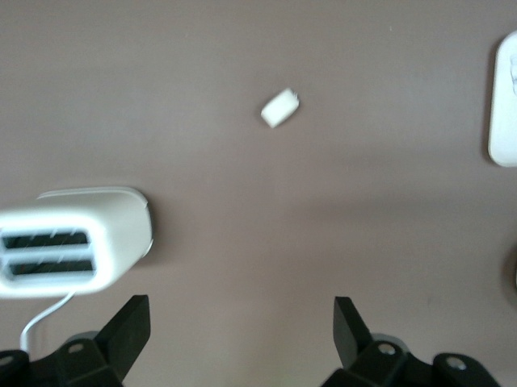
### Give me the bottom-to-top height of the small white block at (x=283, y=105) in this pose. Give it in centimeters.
I'd say 3.5 cm.

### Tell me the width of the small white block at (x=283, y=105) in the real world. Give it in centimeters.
The small white block at (x=283, y=105): about 4.0 cm.

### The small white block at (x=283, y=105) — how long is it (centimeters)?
Maybe 6.8 cm.

